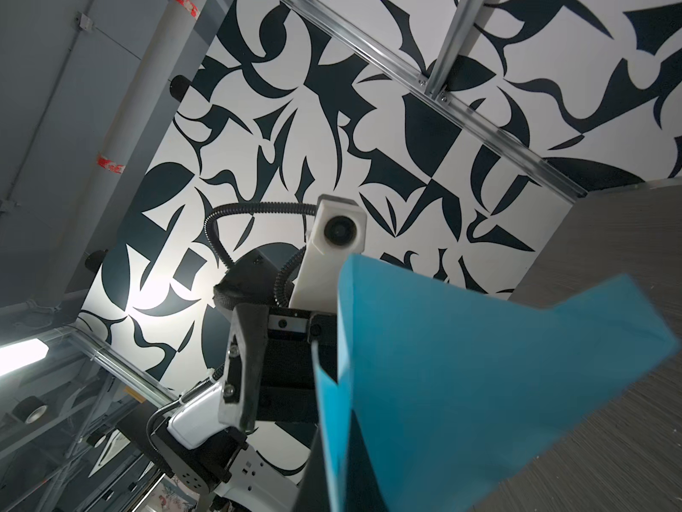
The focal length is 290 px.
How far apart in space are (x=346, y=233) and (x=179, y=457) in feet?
1.416

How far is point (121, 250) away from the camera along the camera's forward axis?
0.834 m

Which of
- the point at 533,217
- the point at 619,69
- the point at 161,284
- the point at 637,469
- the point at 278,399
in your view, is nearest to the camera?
the point at 278,399

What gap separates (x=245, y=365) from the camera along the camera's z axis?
14.5cm

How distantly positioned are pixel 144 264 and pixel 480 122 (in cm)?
96.0

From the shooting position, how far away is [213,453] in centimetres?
43.2

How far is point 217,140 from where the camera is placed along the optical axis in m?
0.774

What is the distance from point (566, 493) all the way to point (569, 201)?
1.931 ft

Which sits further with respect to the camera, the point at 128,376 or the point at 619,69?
the point at 128,376

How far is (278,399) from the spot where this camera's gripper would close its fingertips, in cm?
10.1

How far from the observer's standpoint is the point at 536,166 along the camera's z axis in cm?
66.3

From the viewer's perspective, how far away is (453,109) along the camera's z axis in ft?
2.224

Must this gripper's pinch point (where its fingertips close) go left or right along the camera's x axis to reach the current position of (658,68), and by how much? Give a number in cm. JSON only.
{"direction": "right", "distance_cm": 39.4}

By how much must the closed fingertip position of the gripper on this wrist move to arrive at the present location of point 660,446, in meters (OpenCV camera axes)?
(0.316, 0.125, 0.182)

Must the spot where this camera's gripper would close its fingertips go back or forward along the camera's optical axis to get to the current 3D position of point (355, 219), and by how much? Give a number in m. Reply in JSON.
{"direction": "forward", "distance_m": 0.091}

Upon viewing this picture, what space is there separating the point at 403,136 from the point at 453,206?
20.6cm

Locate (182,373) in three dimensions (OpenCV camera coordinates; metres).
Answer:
(-0.464, 0.324, 0.844)

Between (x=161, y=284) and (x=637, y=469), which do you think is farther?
(x=161, y=284)

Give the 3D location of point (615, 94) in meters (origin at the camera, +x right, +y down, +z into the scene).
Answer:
(0.402, -0.221, 0.413)

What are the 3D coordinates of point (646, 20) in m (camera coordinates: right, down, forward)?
(0.347, -0.249, 0.320)

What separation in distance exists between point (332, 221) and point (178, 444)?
43.0cm

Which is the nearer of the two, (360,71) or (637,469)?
(637,469)

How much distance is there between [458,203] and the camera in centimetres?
71.5

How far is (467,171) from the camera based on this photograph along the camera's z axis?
2.313 feet

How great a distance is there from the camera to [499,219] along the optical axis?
2.317 feet

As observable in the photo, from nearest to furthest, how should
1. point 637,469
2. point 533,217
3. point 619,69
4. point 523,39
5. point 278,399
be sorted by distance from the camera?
point 278,399
point 637,469
point 619,69
point 523,39
point 533,217

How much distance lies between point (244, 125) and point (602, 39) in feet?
2.353
